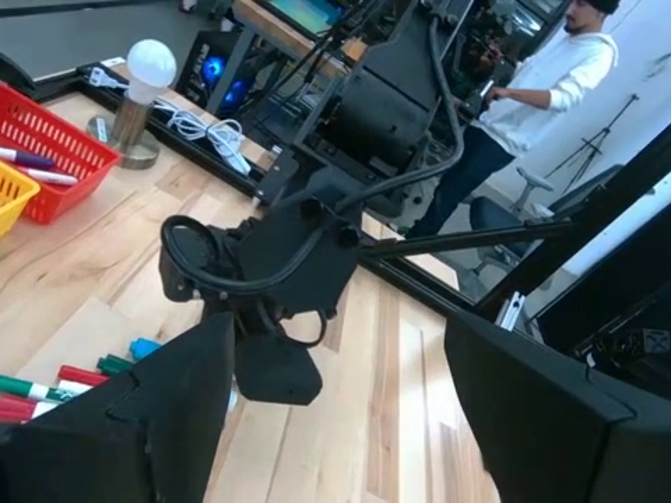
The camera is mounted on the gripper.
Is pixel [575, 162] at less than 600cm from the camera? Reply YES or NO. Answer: YES
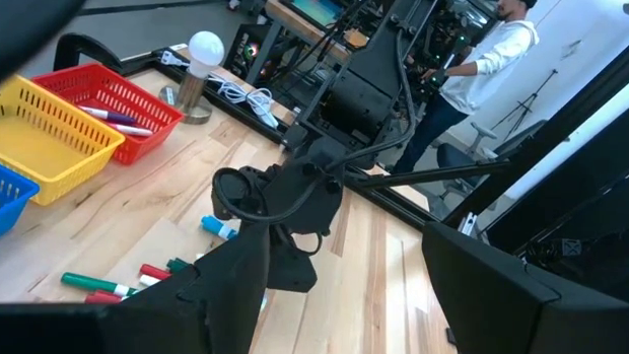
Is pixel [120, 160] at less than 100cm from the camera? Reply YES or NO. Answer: YES
